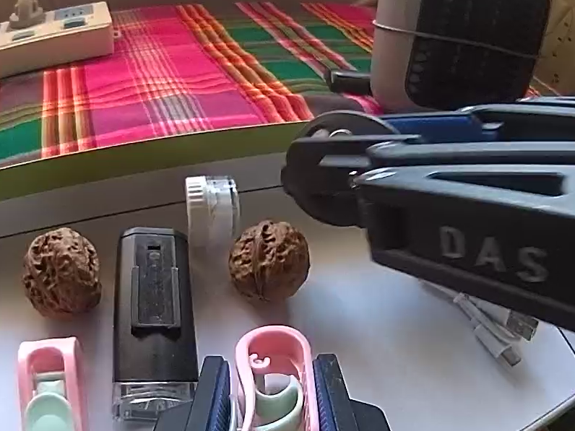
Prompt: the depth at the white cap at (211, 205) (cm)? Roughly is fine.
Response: I'd estimate 16 cm.

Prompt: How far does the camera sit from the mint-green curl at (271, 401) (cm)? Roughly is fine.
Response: 11 cm, roughly.

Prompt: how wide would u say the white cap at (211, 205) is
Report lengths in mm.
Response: Probably around 18 mm.

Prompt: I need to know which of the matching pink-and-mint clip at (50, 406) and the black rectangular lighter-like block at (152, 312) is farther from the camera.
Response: The black rectangular lighter-like block, I'd say.

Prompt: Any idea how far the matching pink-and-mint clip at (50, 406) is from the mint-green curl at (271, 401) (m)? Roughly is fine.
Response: Around 0.06 m, point to point.

